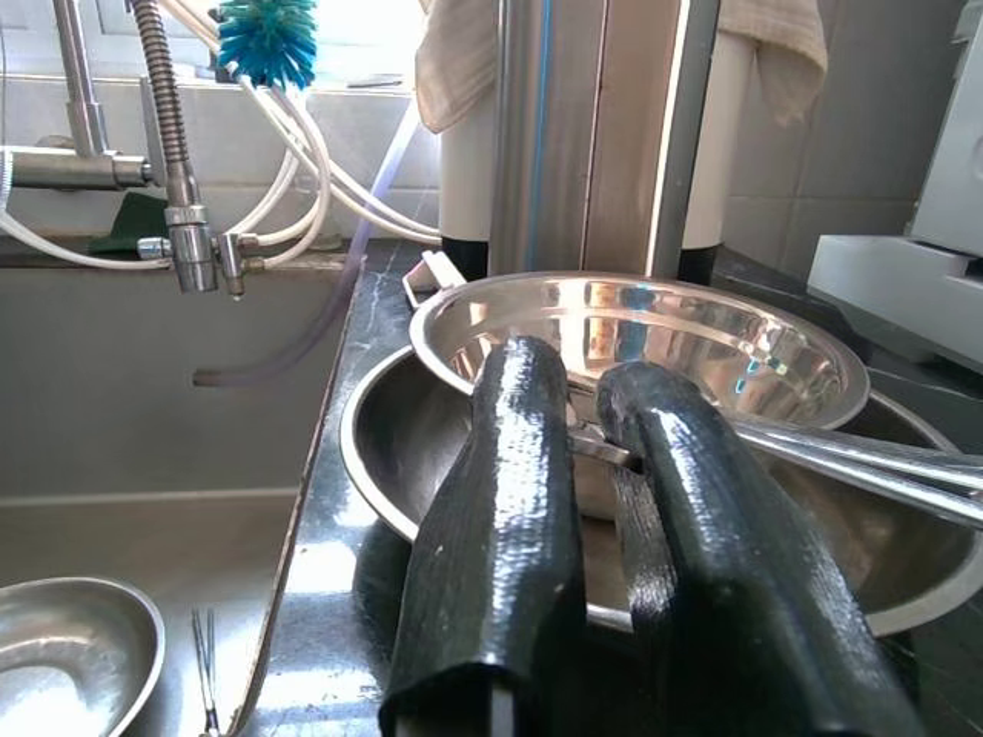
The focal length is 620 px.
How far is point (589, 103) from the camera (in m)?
0.302
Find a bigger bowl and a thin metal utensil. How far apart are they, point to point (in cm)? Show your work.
Bigger bowl: pixel (756, 360), depth ≈ 21.9 cm
Thin metal utensil: pixel (203, 637), depth ≈ 42.0 cm
Offset across the image ≈ 35.2 cm
Depth offset = 42.0 - 21.9 = 20.1 cm
Total distance = √(offset across the image² + depth offset²) = √(35.2² + 20.1²) = 40.5 cm
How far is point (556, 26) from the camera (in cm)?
29.4
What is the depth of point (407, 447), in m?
0.201
